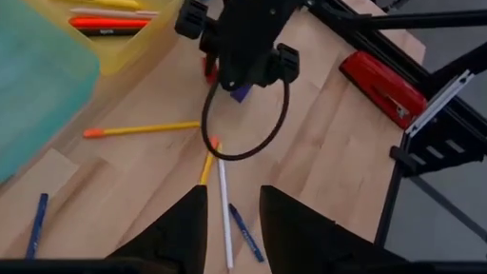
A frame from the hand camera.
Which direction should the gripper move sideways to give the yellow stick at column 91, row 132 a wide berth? right
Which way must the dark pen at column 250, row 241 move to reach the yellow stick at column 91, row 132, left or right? left
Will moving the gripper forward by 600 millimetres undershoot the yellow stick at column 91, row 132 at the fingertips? no
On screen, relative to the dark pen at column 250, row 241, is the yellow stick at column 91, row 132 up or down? up
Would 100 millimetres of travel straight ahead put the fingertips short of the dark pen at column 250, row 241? yes
